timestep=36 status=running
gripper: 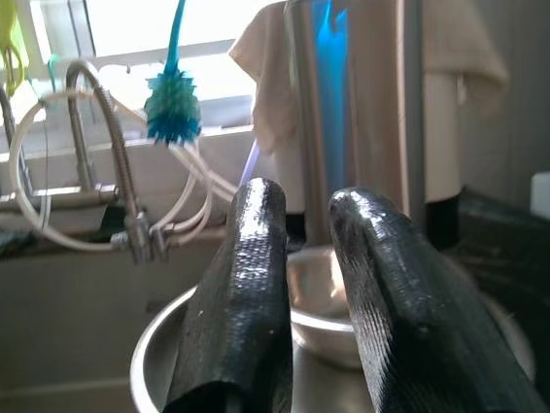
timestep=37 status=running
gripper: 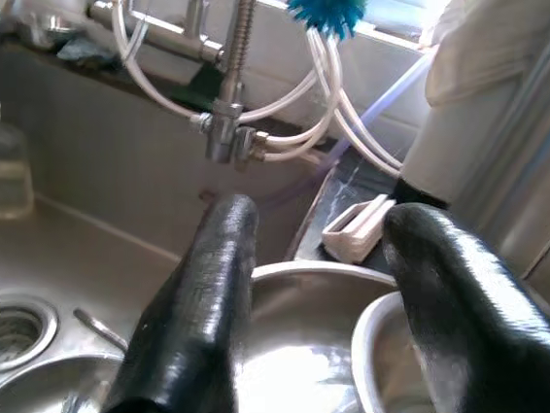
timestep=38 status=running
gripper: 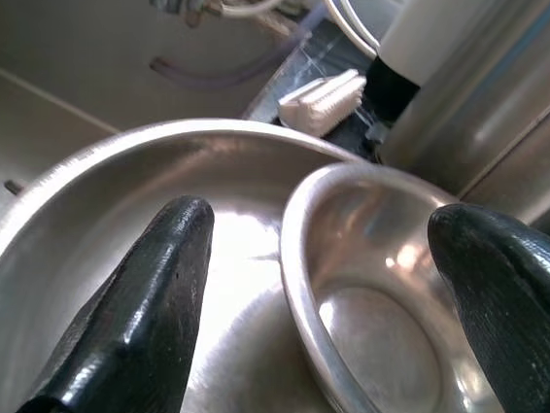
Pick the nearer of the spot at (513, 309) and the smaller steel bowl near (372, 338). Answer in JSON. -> {"estimate": "spot at (513, 309)"}
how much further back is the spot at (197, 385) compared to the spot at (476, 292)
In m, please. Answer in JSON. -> {"estimate_m": 0.034}
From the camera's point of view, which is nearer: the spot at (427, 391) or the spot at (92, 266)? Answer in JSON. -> {"estimate": "spot at (92, 266)"}
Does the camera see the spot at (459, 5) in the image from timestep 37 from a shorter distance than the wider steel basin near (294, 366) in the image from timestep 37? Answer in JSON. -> {"estimate": false}
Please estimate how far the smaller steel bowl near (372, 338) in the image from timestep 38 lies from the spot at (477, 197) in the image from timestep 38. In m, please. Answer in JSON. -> {"estimate_m": 0.109}
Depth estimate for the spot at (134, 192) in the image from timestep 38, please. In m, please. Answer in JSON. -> {"estimate_m": 0.133}
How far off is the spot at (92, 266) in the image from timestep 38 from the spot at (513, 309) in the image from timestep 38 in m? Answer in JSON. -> {"estimate_m": 0.112}
